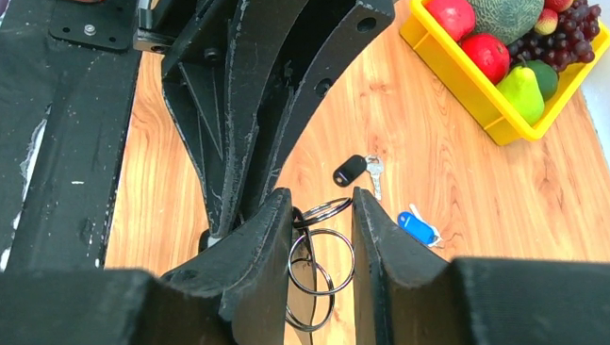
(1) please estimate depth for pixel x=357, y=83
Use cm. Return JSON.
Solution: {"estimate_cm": 50.5}
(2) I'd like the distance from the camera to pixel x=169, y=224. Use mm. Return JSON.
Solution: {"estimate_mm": 366}
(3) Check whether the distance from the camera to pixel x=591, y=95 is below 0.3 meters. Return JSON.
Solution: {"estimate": false}
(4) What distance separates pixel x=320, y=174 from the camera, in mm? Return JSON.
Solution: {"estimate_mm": 440}
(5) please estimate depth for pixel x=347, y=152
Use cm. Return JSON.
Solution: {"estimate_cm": 46.3}
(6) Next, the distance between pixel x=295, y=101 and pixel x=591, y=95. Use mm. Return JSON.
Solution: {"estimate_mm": 753}
